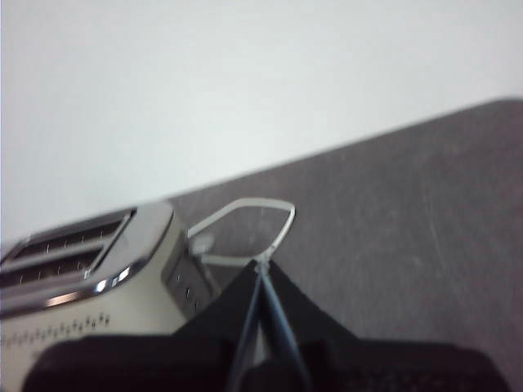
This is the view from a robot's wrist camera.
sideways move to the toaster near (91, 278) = Left 0.152 m.
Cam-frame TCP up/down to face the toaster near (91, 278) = Down.
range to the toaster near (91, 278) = 0.320 m.
